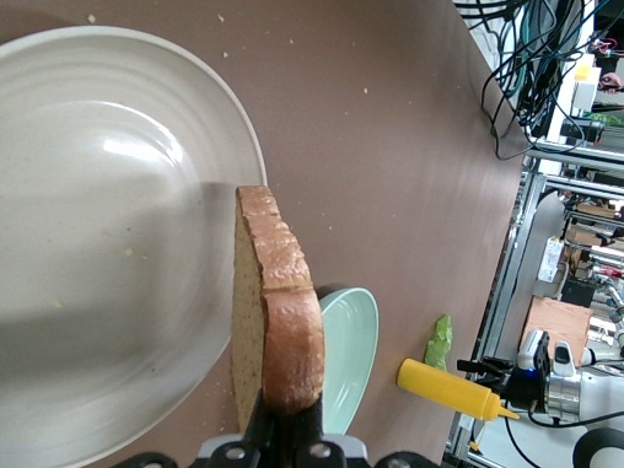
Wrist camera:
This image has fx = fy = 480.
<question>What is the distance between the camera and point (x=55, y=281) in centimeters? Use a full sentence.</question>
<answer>The distance between the camera and point (x=55, y=281) comes out to 21.4 cm.</answer>
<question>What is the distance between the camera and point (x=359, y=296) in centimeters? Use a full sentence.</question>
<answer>The distance between the camera and point (x=359, y=296) comes out to 48.5 cm.</answer>
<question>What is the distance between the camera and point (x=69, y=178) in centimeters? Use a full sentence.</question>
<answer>The distance between the camera and point (x=69, y=178) comes out to 20.7 cm.</answer>
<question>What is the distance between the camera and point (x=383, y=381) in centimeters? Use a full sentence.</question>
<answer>The distance between the camera and point (x=383, y=381) comes out to 70.3 cm.</answer>
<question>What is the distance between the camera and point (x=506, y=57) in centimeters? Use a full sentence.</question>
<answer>The distance between the camera and point (x=506, y=57) comes out to 81.9 cm.</answer>
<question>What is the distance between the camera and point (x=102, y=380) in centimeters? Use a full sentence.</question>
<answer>The distance between the camera and point (x=102, y=380) comes out to 24.8 cm.</answer>
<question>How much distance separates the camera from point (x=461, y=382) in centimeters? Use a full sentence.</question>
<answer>From the lens, point (x=461, y=382) is about 73.1 cm away.</answer>
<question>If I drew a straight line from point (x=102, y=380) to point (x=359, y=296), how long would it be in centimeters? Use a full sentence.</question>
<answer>A string stretched from point (x=102, y=380) to point (x=359, y=296) would measure 28.4 cm.</answer>
